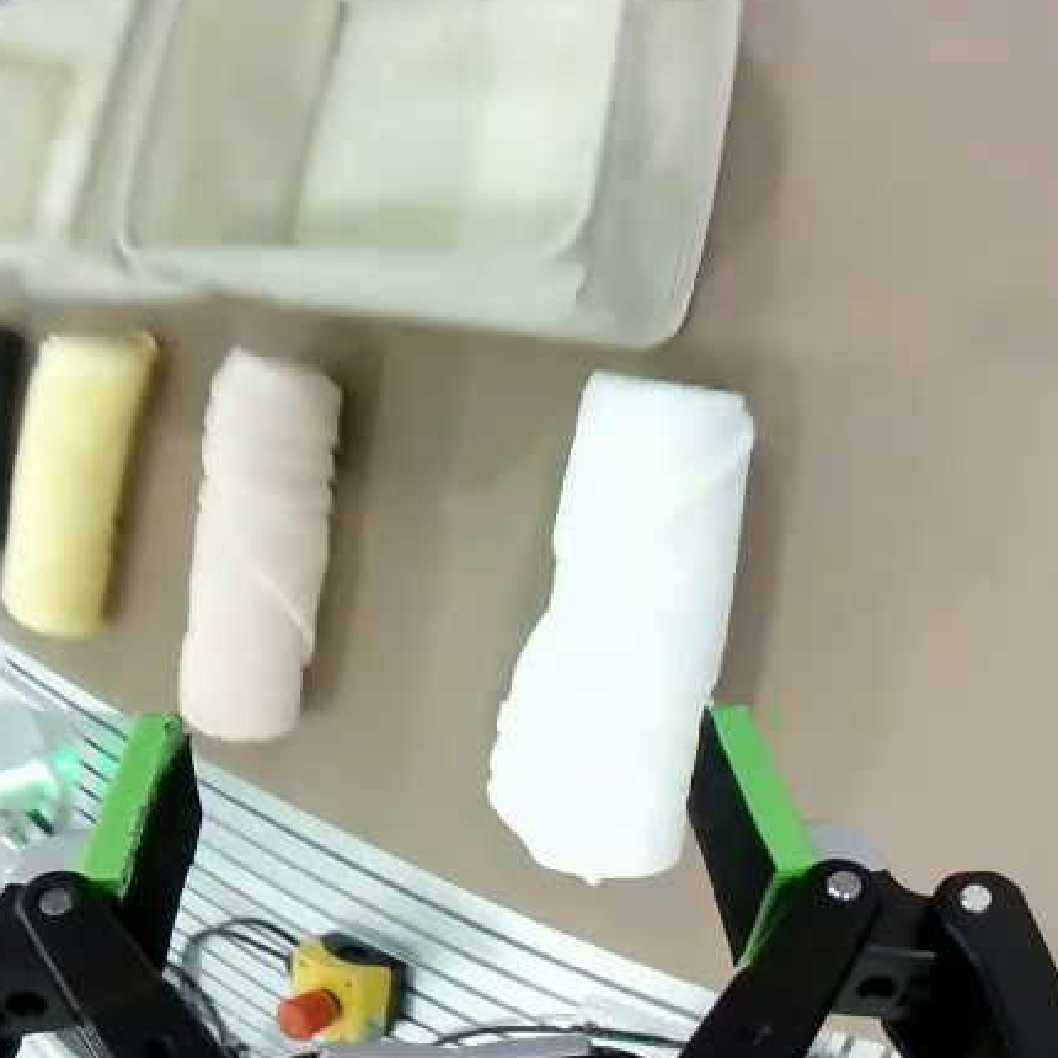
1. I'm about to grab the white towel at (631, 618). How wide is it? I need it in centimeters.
About 7.7 centimeters.
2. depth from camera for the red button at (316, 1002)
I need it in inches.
Somewhere near 24.4 inches.
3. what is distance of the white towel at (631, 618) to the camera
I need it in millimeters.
Close to 352 millimeters.
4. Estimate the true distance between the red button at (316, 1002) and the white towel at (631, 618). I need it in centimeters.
Close to 47.1 centimeters.
